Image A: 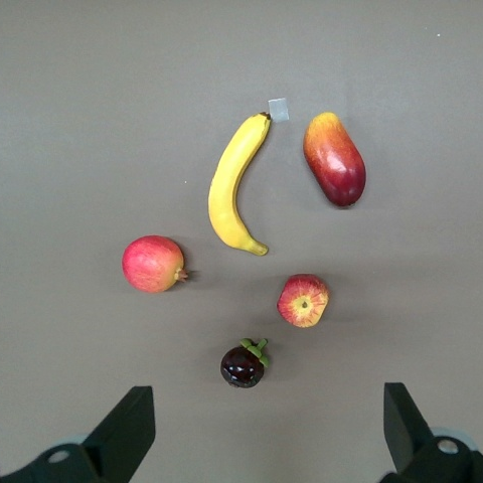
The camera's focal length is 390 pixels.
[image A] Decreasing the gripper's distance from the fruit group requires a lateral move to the right.
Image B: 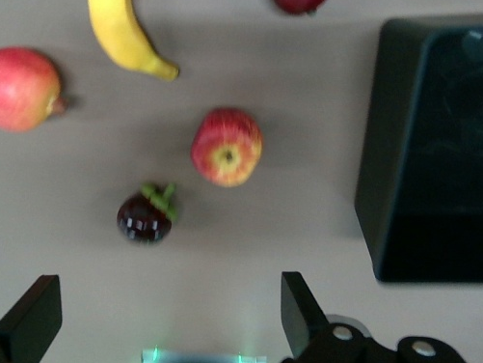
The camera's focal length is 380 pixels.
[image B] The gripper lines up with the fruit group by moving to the left.
